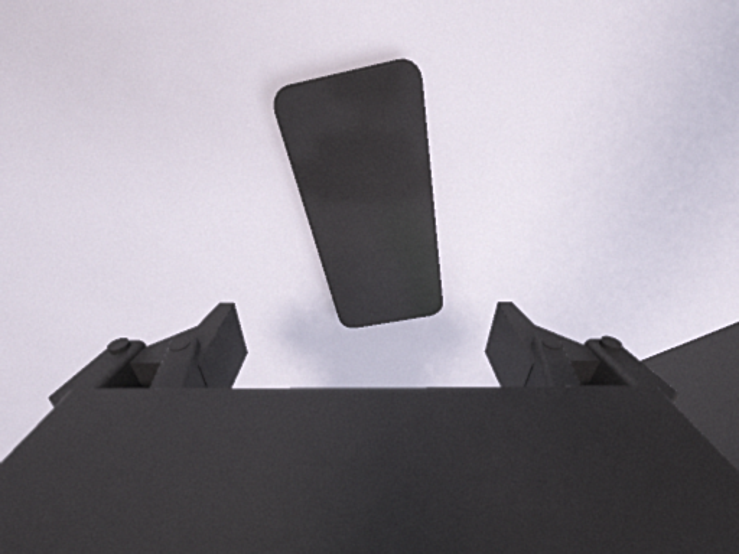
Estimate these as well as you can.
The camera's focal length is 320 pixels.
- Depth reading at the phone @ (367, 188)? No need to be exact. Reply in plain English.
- From where the picture was taken, the phone @ (367, 188) is about 17 cm away.
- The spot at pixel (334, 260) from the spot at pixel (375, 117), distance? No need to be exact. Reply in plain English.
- Taking depth into account, the spot at pixel (334, 260) and the spot at pixel (375, 117) are 8 cm apart.
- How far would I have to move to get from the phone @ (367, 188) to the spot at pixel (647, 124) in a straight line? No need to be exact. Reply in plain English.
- The 3D distance between the phone @ (367, 188) and the spot at pixel (647, 124) comes to 15 cm.
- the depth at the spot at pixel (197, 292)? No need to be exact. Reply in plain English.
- The picture puts the spot at pixel (197, 292) at a depth of 21 cm.
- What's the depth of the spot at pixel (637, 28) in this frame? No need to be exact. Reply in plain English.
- The range from the camera to the spot at pixel (637, 28) is 14 cm.
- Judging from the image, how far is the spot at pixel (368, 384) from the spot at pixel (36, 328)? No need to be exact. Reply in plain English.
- The distance from the spot at pixel (368, 384) to the spot at pixel (36, 328) is 25 cm.
